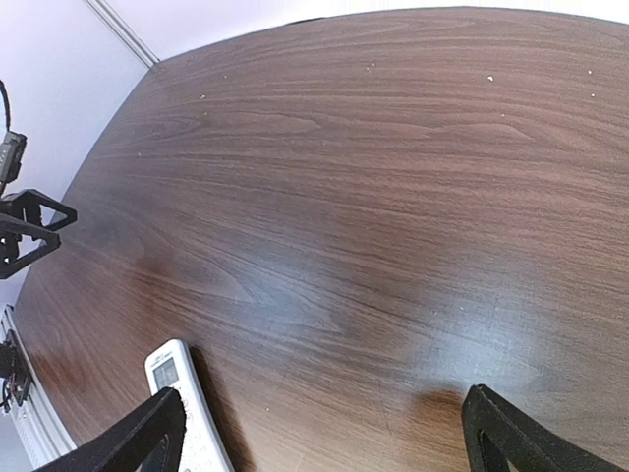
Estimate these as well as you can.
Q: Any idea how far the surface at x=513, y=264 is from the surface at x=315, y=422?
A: About 6.8 inches.
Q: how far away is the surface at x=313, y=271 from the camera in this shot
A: About 10.3 inches.
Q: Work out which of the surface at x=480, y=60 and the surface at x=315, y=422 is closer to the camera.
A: The surface at x=315, y=422.
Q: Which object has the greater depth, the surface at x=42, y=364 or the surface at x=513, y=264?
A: The surface at x=42, y=364.
